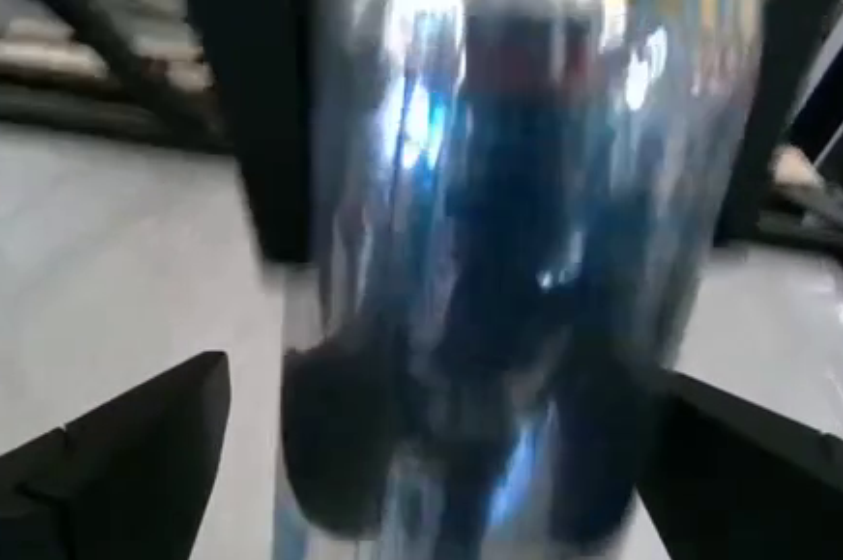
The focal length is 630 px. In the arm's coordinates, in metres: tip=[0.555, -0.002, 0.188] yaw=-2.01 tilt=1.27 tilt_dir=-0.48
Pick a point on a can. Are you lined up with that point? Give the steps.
Can: at (515, 213)
Spot straight below the gripper: below the image
Offset right in the image ≈ -0.002 m
Offset up in the image ≈ -0.021 m (measured parallel to the ground, though from here the point appears above the landing spot)
Image right, in the arm's axes = (cos(yaw), sin(yaw)) = (cos(-2.01), sin(-2.01)) = (-0.425, -0.905)
Image up, in the arm's axes = (-sin(yaw), cos(yaw)) = (0.905, -0.425)
Move = offset right × image right + offset up × image up = -0.002 × (-0.425, -0.905) + (-0.021) × (0.905, -0.425) = (-0.018, 0.011) m
Goal = tip + move = (0.555, -0.002) + (-0.018, 0.011) = (0.537, 0.009) m
Length of the move = √((-0.018)² + 0.011²) = 0.021 m
Lined up (within 0.02 m)? 0.021 ≥ 0.02, so no
